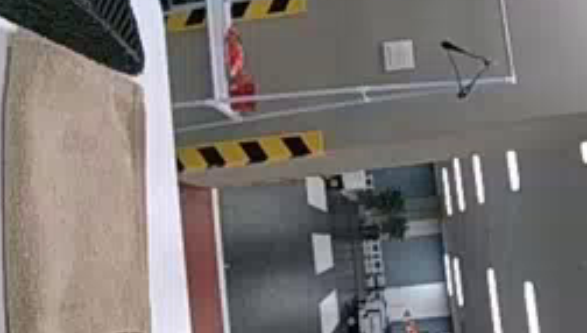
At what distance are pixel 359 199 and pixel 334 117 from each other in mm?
6048

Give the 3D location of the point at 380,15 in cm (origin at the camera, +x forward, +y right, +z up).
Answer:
(219.9, 38.2, 65.1)

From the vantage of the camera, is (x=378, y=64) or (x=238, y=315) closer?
(x=378, y=64)

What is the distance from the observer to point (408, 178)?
27.088 feet

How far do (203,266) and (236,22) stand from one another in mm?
1335

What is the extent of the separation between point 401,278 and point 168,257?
7.764 m

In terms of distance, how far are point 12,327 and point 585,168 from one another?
172.58 inches

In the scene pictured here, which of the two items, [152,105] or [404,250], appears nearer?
[152,105]

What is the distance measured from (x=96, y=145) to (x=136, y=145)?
51mm

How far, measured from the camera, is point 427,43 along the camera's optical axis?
2141 millimetres

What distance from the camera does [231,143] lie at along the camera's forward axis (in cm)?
224.4

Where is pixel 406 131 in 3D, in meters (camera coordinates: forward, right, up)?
(2.098, 0.477, 0.145)

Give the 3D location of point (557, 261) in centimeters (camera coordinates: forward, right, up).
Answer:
(477.3, 265.9, -95.7)

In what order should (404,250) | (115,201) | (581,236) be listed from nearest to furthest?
(115,201) < (581,236) < (404,250)

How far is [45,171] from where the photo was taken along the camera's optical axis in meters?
0.381

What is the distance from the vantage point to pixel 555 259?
4873 millimetres

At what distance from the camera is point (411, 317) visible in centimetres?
771.7

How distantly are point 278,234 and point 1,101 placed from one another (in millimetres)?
4377

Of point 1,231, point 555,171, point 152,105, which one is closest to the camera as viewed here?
point 1,231

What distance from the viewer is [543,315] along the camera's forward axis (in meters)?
5.402

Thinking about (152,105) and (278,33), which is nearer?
(152,105)

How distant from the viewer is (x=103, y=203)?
0.440m

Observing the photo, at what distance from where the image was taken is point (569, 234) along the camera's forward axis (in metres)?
4.413
